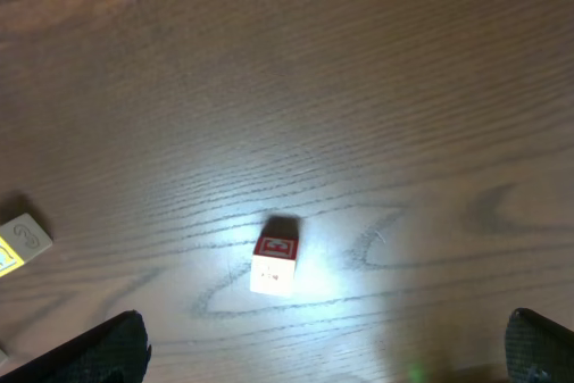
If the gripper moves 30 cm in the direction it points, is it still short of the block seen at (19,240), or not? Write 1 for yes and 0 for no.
0
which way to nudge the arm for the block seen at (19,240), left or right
Confirmed: left.
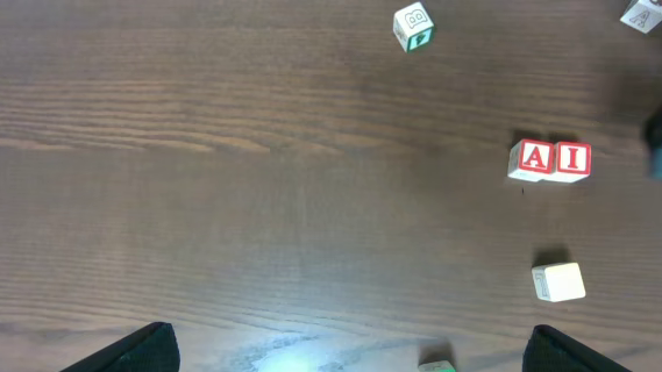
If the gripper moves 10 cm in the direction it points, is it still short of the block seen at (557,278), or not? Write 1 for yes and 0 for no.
1
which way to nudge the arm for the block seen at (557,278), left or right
Confirmed: right.
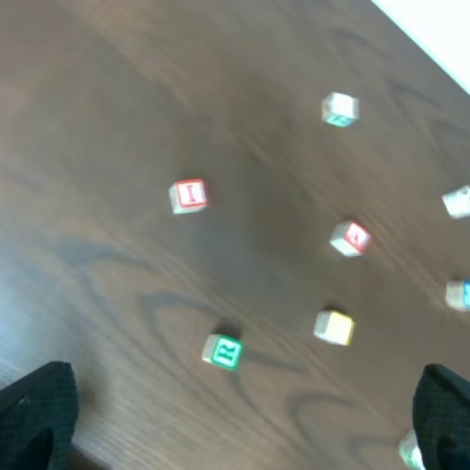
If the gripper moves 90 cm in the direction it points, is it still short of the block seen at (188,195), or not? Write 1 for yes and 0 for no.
0
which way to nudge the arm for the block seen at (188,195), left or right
Confirmed: left.
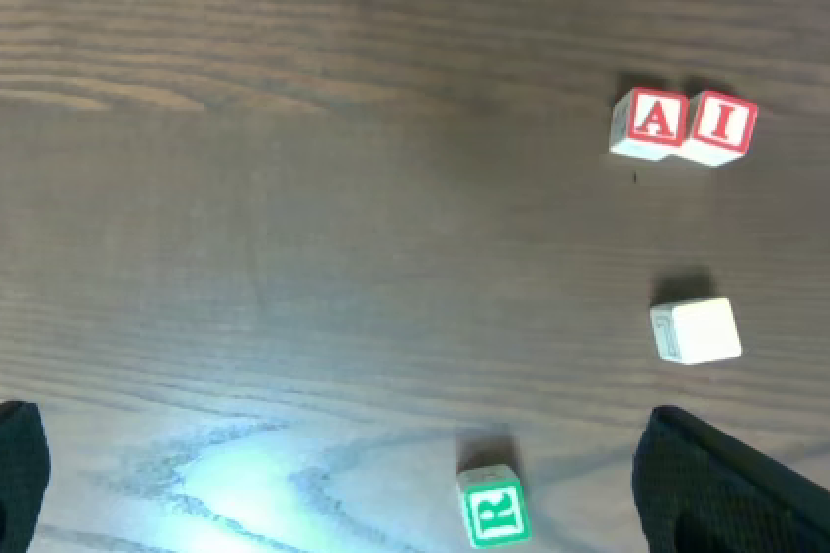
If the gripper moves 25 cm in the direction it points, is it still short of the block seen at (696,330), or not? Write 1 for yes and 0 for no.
0
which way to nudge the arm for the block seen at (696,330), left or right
Confirmed: right.
